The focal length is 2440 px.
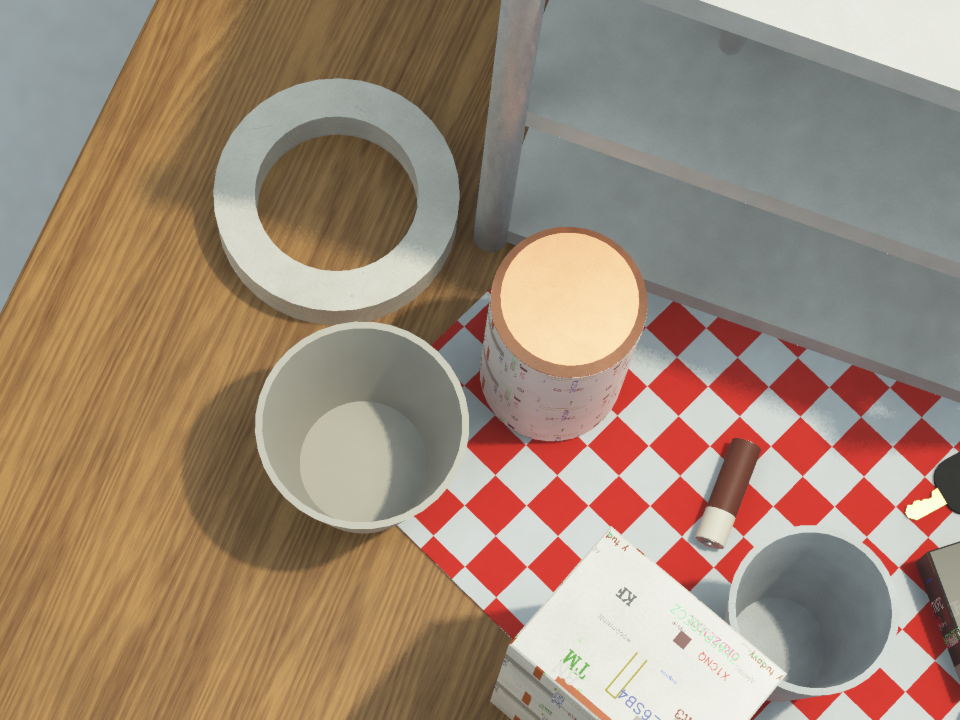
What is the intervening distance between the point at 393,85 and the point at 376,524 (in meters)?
0.24

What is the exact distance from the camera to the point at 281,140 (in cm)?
114.2

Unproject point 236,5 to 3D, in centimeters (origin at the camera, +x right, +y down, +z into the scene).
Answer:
(-11.8, -17.2, 118.1)

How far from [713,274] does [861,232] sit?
0.515ft

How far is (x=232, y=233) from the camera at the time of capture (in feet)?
3.69

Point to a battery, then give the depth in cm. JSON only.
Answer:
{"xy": [728, 493], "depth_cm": 110.9}

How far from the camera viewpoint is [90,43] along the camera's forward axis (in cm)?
182.9

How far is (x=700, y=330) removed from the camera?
114.4cm

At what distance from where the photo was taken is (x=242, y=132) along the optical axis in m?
1.14

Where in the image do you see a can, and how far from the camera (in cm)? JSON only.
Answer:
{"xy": [561, 332], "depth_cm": 101.4}

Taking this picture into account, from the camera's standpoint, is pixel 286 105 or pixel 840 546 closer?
pixel 840 546

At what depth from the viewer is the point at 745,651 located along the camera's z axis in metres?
0.94

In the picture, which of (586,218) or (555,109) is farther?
(586,218)

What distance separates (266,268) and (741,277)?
0.22 m

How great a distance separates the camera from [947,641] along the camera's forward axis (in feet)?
3.62

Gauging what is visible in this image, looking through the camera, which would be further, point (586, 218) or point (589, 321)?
point (586, 218)

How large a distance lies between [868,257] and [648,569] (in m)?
0.26

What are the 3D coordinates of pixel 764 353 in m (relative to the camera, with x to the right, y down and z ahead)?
(0.133, -0.003, 1.143)

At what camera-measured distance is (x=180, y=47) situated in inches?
46.22
